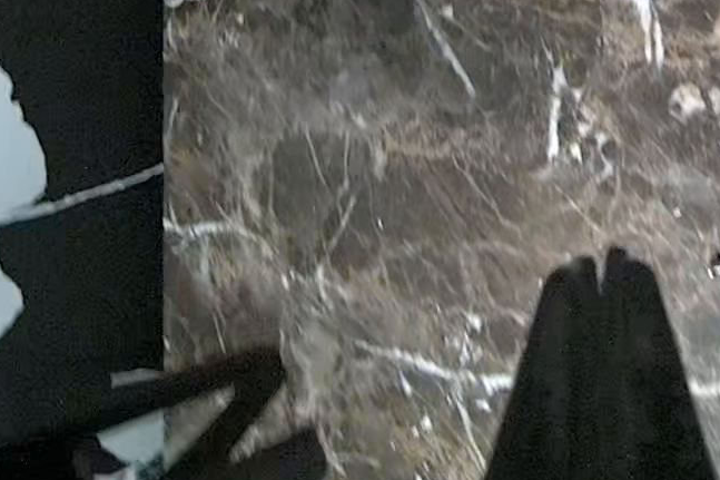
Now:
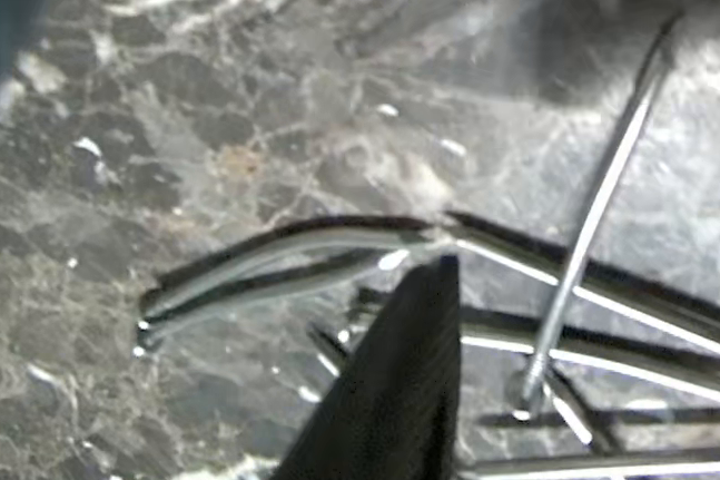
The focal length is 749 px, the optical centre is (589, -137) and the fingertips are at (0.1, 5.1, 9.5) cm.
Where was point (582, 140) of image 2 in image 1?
out of view
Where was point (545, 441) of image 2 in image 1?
out of view
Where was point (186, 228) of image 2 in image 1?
out of view
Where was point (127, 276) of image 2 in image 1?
[710, 231]
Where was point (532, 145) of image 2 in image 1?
out of view
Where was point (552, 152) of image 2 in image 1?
out of view
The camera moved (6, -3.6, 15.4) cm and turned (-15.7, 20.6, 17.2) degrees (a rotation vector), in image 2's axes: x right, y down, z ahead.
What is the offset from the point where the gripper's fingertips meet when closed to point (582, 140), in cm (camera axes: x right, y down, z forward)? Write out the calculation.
Match in image 1: out of view, so can't triangulate
Depth ≈ 11.1 cm
Right of the camera ≈ -0.1 cm
Down from the camera ≈ 3.8 cm
Offset = (right, down, depth) - fingertips = (-0.1, 3.8, 11.1) - (0.1, 5.1, 9.5) = (-0.2, -1.3, 1.6) cm
Between the fingers? no
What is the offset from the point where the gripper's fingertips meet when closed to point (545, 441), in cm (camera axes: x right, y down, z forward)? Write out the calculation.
Match in image 1: out of view, so can't triangulate
Depth ≈ 13.6 cm
Right of the camera ≈ -0.8 cm
Down from the camera ≈ 9.8 cm
Offset = (right, down, depth) - fingertips = (-0.8, 9.8, 13.6) - (0.1, 5.1, 9.5) = (-0.9, 4.7, 4.1) cm
Between the fingers? no
